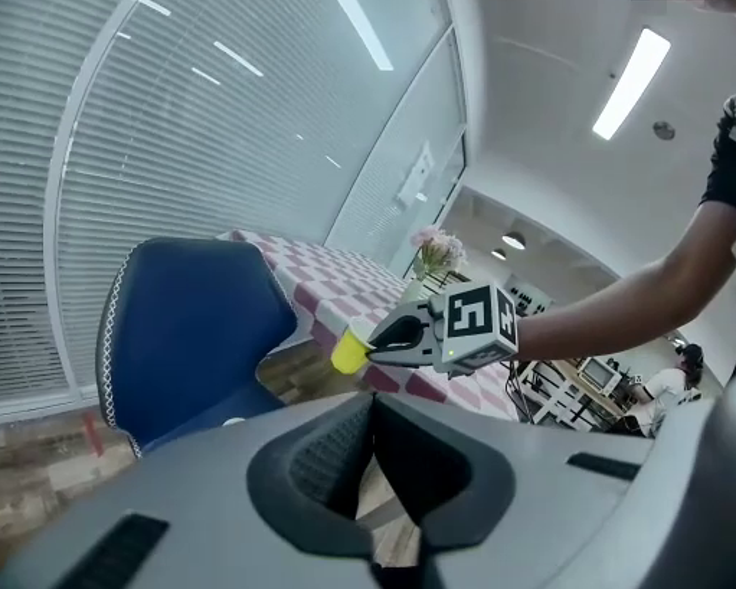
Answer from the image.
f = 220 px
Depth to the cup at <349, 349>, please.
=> 323 mm
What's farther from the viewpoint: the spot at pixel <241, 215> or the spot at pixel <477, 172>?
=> the spot at pixel <477, 172>
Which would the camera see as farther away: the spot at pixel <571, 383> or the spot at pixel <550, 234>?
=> the spot at pixel <550, 234>
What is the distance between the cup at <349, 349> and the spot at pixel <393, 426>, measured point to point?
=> 240 mm
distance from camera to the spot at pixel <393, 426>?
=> 88 mm
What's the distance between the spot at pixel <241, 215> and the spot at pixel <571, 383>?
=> 2834 mm
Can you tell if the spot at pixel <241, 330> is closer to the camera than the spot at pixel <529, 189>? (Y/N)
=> Y
